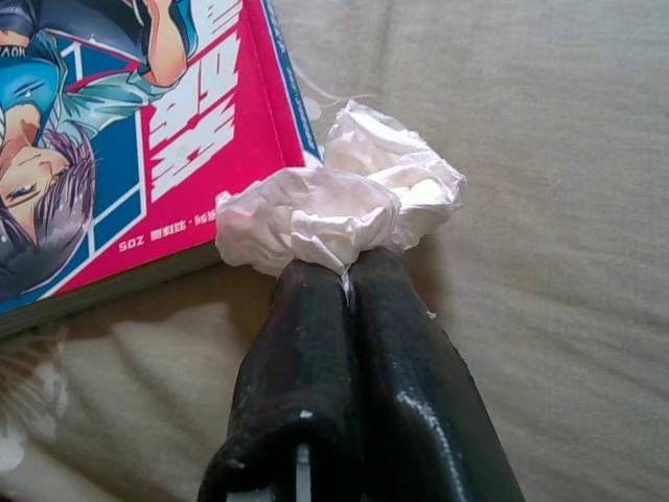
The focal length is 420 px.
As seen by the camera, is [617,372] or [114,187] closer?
[617,372]

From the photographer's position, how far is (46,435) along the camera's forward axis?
13.0 centimetres

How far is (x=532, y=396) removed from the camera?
102 mm

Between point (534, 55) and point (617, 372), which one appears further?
point (534, 55)

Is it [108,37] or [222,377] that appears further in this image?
[108,37]

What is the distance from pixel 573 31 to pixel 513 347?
3.96 inches

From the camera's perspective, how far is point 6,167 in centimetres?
13.6

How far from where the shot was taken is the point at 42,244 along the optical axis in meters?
0.127

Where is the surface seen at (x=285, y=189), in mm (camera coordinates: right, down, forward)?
(-12, -14, 105)

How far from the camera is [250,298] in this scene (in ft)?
0.389

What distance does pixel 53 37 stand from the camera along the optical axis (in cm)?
15.1

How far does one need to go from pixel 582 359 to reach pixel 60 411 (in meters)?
0.148

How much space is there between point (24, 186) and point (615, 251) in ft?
0.574

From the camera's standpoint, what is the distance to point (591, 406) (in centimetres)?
9.9

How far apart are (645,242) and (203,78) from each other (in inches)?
5.38

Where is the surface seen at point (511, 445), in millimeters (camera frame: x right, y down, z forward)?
(43, 47, 100)

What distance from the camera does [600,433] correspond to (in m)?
0.098

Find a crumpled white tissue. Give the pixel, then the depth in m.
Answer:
(335, 204), 0.102 m
